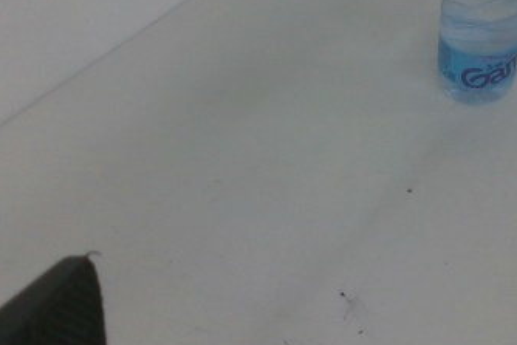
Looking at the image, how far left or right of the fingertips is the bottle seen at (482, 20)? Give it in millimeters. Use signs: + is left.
-134
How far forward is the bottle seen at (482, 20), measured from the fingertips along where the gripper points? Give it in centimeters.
40.8
